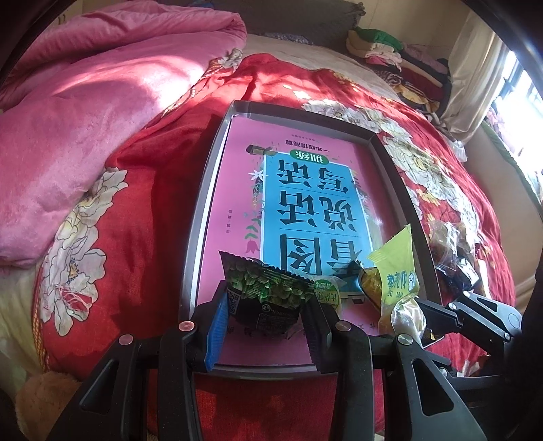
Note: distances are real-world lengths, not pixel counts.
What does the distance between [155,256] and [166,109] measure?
24.1 cm

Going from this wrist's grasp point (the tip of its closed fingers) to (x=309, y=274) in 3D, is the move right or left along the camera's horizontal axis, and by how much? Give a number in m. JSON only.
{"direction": "right", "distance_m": 0.035}

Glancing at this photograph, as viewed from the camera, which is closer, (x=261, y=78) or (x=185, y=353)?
(x=185, y=353)

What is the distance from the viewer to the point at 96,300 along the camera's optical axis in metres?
0.127

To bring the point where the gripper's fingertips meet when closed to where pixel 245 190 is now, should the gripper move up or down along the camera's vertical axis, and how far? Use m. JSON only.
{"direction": "up", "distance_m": 0.076}

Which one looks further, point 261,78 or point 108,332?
point 261,78

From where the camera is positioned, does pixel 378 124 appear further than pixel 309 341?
Yes

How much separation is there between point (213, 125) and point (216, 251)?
16.6cm

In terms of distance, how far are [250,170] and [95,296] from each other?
7.79 inches

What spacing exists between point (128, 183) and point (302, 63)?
76.8 cm

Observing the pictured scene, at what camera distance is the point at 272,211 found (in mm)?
195

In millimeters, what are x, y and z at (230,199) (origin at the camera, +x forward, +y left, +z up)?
(194, 34, 31)

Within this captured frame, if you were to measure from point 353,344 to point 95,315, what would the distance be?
18.4 cm

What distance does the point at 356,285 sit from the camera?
0.173m

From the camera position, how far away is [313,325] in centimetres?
8.2

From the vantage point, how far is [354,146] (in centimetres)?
28.0

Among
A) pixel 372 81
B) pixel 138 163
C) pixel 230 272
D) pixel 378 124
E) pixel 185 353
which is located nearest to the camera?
pixel 185 353

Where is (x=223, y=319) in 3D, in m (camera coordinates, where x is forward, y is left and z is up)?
(0.096, 0.022, -0.043)

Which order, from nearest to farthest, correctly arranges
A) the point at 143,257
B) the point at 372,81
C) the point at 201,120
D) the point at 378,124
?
the point at 143,257
the point at 201,120
the point at 378,124
the point at 372,81

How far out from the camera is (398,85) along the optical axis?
1.059 meters

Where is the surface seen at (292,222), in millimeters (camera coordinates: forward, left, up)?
(193, -23, 9)

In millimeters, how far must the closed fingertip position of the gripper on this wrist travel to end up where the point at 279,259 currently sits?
46

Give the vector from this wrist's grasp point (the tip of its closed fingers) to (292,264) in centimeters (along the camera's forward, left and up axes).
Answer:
(4.2, -2.1, 0.8)

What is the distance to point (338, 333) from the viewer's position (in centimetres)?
7.3

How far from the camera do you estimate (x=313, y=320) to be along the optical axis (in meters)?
0.084

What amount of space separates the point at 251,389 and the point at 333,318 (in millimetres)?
92

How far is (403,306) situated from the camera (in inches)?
4.08
